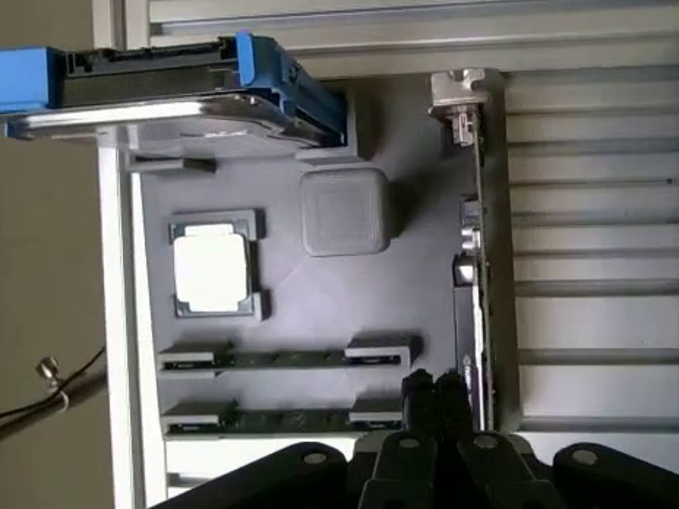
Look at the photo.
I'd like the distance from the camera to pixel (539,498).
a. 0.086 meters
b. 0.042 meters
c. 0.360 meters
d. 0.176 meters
a. 0.086 meters
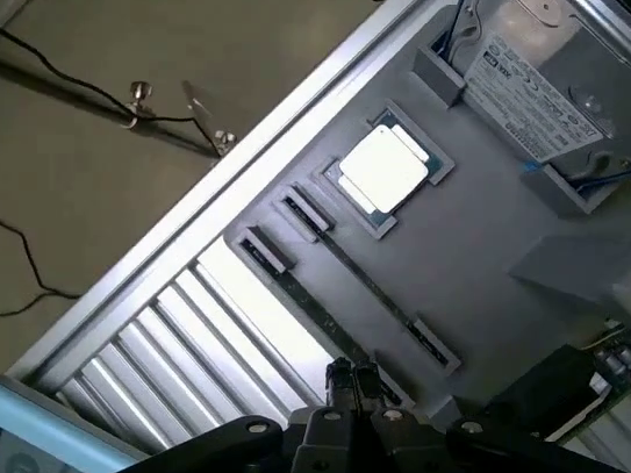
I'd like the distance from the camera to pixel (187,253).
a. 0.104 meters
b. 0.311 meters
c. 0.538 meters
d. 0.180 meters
b. 0.311 meters
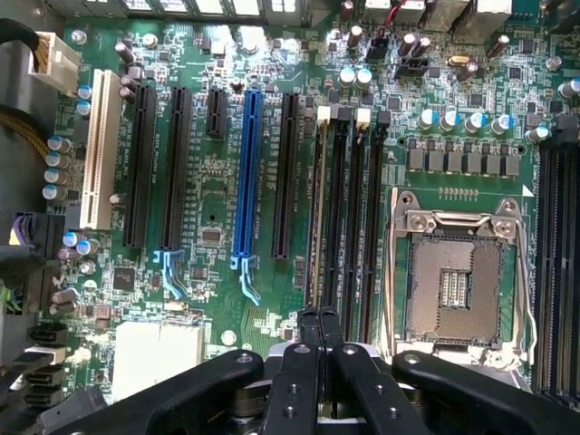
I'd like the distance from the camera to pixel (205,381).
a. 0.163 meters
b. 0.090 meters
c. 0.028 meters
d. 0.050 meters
b. 0.090 meters
